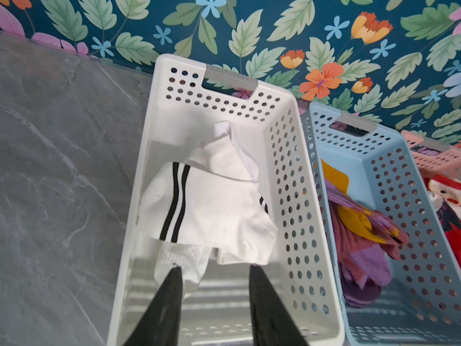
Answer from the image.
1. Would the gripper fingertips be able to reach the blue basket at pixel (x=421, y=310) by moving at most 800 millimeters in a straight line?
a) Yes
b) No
a)
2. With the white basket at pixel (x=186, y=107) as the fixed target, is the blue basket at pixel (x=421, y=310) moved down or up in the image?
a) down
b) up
b)
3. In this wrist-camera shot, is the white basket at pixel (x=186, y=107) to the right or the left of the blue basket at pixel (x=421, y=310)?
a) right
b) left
b)
